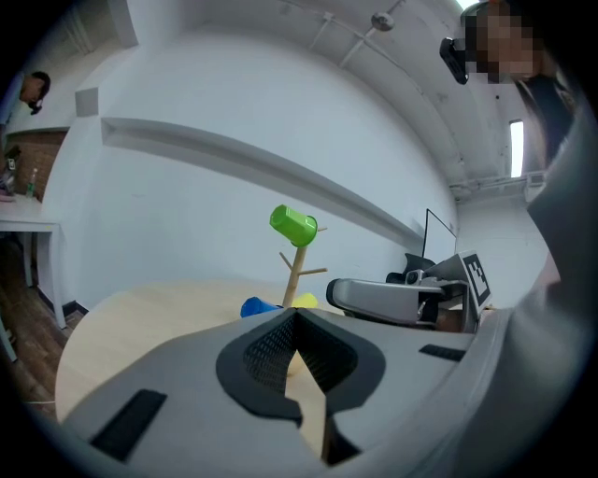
Question: What's the difference between how far pixel (332, 226) is and how far the tree at pixel (299, 266) is from the camera? Answer in mm.
Answer: 751 millimeters

Question: What's the difference between how far pixel (169, 225) is and how far the green cup at pixel (292, 224) is from the camera? Answer in mm.
Answer: 412 millimeters

Question: What's the difference between how far pixel (356, 211) is and how far pixel (280, 203) is from the camera? Answer in mm.
Answer: 231 millimeters

Question: What's the difference between how far pixel (353, 236) is and how far pixel (241, 194) is from the camera? Answer in mm.
Answer: 318 millimeters

Question: What depth does the camera see pixel (277, 130) at? Answer in mm.
Answer: 718 millimeters

